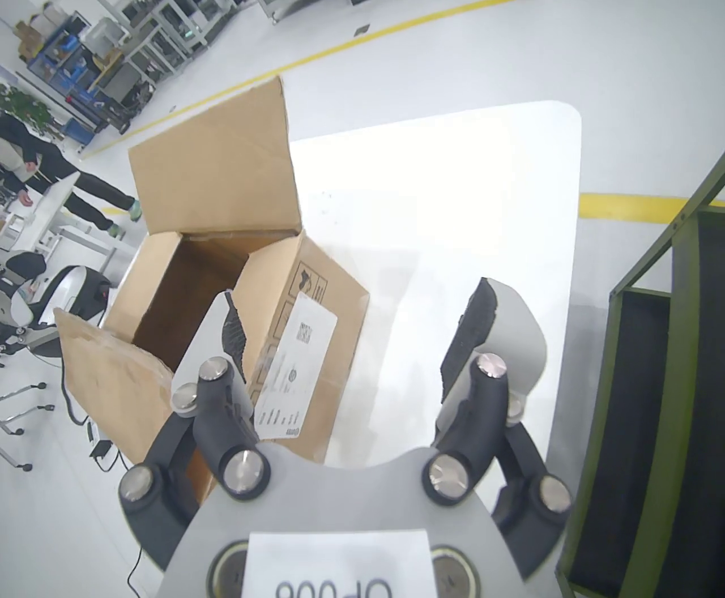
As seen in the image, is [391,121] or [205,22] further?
[205,22]

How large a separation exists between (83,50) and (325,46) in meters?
4.331

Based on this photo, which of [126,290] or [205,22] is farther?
[205,22]

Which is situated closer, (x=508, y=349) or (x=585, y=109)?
(x=508, y=349)

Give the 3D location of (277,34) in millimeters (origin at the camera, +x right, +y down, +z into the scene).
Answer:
(-750, -2658, 2682)

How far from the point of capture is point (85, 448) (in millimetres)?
1499

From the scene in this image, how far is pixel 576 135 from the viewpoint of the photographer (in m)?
0.316

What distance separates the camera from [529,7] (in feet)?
4.183

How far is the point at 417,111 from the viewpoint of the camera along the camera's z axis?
1345 mm

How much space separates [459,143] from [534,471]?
43.6cm

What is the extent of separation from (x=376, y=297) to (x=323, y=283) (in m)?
0.110

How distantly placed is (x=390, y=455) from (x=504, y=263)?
252 millimetres

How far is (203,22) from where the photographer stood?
372.8 centimetres

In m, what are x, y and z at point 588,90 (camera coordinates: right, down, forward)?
(0.960, -0.793, 0.972)

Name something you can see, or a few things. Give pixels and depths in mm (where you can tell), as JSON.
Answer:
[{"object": "white label", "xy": [295, 368], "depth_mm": 257}, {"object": "table", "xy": [453, 227], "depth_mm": 352}, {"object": "box", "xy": [227, 273]}]

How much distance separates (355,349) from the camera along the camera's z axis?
35.3 centimetres

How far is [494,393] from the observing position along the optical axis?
0.235 ft

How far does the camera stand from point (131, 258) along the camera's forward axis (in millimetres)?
2182
